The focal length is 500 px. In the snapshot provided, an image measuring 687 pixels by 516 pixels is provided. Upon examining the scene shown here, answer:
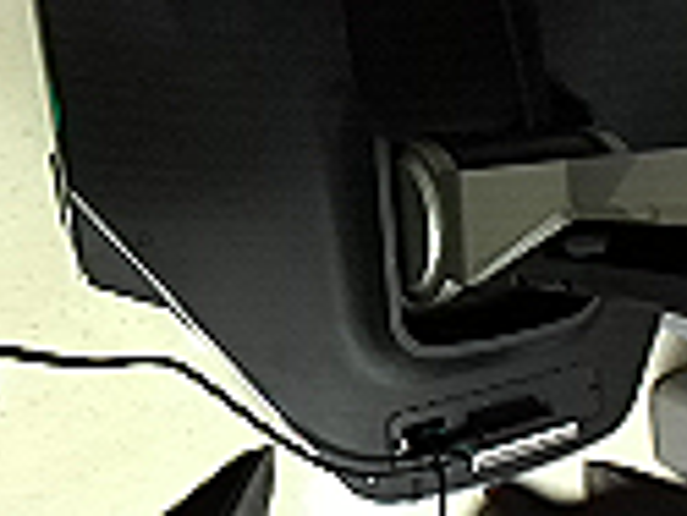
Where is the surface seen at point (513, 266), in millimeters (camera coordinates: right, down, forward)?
(104, 5, 305)

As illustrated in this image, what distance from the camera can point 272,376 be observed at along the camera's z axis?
392 mm

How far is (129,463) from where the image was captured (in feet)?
2.285

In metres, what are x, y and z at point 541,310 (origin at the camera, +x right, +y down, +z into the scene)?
(0.181, 0.048, 0.455)

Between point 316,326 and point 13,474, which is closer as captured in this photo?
point 316,326

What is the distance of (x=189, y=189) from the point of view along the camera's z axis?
38.0 centimetres

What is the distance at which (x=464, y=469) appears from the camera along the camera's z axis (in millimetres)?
443

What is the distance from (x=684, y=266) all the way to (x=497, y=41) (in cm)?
34.2

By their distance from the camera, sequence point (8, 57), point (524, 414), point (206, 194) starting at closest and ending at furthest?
point (206, 194)
point (524, 414)
point (8, 57)

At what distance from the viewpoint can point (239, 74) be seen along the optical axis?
1.269 ft

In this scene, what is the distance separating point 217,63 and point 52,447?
571mm

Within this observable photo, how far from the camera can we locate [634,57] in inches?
19.74

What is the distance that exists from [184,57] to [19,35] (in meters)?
0.367

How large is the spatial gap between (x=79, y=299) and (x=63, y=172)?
13.67 inches

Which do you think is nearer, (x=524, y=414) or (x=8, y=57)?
(x=524, y=414)

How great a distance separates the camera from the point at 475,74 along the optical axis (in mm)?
480

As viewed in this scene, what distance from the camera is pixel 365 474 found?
419 mm

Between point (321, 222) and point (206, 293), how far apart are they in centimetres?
10.4

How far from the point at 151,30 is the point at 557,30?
36.6 centimetres

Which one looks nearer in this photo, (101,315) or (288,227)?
(288,227)

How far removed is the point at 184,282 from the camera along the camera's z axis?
1.241ft

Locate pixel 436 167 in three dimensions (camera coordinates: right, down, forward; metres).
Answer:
(0.064, -0.062, 0.341)

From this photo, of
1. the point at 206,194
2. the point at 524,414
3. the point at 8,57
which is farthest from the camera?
the point at 8,57
